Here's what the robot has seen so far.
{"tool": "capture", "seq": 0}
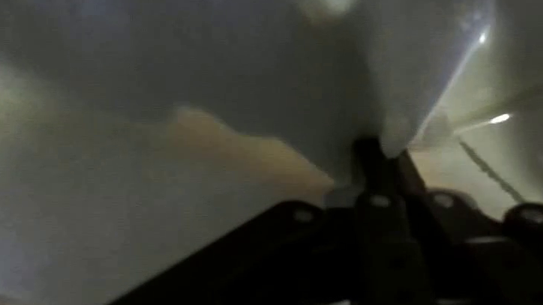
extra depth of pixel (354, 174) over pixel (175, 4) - 1 in
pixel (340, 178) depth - 7 in
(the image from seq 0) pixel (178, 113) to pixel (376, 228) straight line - 3 in
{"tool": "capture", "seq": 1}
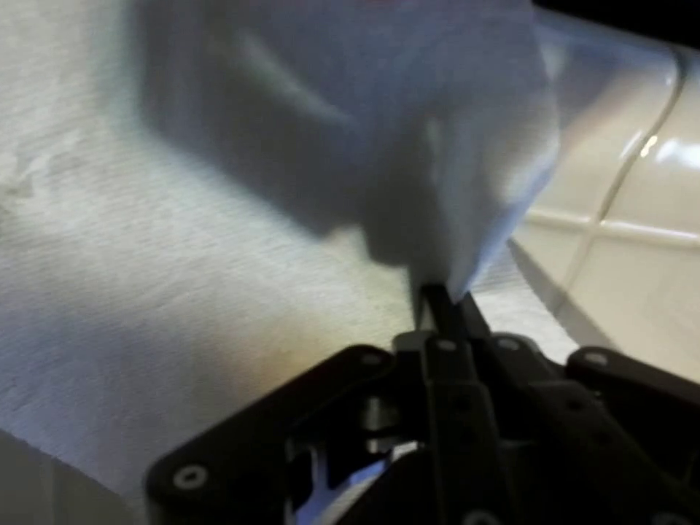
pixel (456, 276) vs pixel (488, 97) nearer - pixel (488, 97)
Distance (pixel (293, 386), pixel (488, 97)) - 3 in
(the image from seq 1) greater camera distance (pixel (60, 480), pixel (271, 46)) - pixel (60, 480)
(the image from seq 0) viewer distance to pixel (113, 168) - 6 in
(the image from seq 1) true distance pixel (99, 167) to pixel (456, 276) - 4 in
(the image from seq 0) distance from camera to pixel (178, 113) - 6 in
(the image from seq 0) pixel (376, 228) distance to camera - 4 in
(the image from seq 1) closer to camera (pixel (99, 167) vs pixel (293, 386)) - pixel (293, 386)
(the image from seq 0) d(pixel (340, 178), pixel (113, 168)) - 3 in
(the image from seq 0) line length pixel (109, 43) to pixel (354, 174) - 3 in
